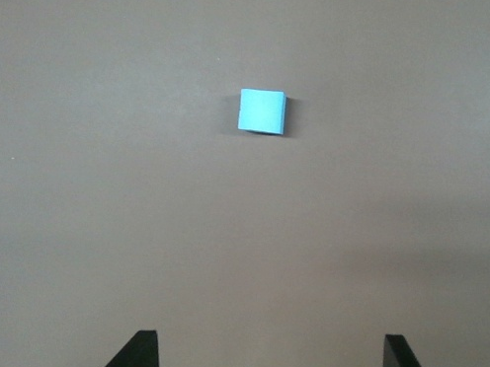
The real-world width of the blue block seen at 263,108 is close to 6.2 centimeters.
